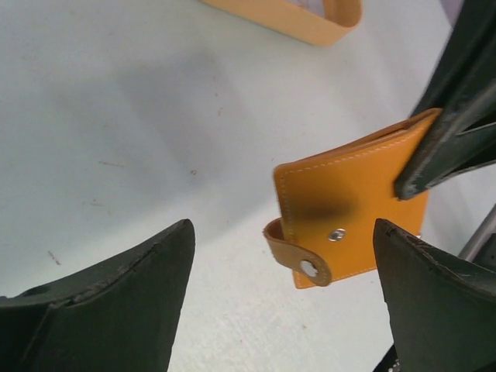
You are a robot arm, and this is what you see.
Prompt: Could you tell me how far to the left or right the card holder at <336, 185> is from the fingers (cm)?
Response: Right by 2.3 centimeters

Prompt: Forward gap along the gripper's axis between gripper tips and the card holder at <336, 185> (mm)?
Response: 10 millimeters

